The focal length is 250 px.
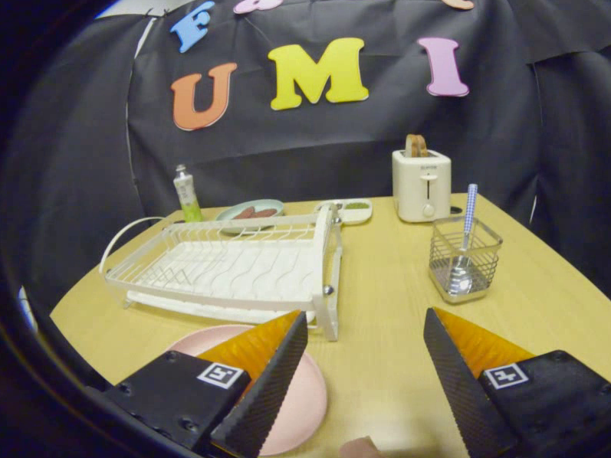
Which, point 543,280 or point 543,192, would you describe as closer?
point 543,280

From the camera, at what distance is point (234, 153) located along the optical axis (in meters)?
0.863

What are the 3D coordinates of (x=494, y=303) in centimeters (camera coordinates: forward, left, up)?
(23.7, -23.5, -11.9)

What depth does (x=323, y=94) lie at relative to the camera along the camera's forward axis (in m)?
0.725

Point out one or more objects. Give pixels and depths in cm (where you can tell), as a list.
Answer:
- toaster (421,183): 46.8 cm
- white dish rack (232,266): 45.6 cm
- wire basket (464,258)
- pink plate (301,404)
- table (393,296): 31.5 cm

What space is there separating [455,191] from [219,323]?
0.856 m

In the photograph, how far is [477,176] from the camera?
711mm

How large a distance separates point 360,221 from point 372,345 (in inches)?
14.94

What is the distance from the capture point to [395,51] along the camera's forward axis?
1.950 feet

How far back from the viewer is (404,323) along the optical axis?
0.864ft

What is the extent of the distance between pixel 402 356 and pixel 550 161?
93.9cm

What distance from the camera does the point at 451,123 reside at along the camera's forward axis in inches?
26.02

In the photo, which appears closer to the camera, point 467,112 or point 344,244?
point 344,244

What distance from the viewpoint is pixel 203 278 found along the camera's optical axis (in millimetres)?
428

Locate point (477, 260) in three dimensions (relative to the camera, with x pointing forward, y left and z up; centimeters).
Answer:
(25.9, -21.7, -5.0)

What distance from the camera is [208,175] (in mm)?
917

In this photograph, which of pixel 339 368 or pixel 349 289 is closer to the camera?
pixel 339 368

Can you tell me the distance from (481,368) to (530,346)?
0.201 metres
